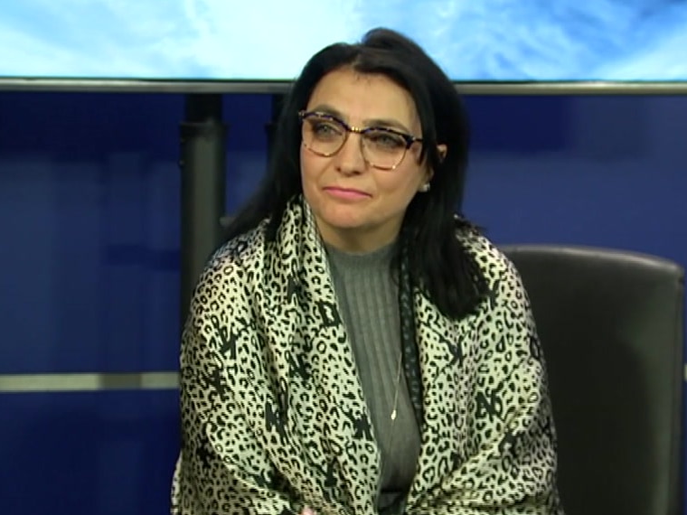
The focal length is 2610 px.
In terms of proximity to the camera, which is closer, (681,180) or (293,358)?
(293,358)

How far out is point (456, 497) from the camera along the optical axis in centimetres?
338

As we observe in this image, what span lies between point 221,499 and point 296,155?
1.63ft

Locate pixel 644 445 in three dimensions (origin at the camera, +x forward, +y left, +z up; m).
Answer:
(3.61, -0.42, -0.26)

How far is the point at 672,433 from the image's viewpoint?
3.57 m

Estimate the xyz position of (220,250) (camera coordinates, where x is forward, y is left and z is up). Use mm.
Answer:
(3516, 166, 9)

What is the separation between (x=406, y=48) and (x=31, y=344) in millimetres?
2170

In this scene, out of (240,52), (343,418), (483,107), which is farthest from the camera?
(483,107)

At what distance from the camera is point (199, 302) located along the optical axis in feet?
11.0

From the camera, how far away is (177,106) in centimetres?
543

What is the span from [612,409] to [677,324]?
176 mm

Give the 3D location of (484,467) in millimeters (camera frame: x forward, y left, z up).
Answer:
(3402, -183, -274)

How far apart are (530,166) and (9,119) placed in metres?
1.13

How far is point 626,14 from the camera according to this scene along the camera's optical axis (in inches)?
194

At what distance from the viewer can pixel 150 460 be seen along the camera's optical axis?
5537 millimetres

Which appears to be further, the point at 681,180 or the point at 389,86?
the point at 681,180

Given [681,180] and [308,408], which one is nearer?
[308,408]

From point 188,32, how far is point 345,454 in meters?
1.55

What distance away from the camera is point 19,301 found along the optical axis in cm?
540

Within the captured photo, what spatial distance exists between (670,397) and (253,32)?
1.40m

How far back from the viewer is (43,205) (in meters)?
5.36

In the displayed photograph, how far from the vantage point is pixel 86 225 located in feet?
17.7

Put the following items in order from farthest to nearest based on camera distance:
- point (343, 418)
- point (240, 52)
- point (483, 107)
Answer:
1. point (483, 107)
2. point (240, 52)
3. point (343, 418)
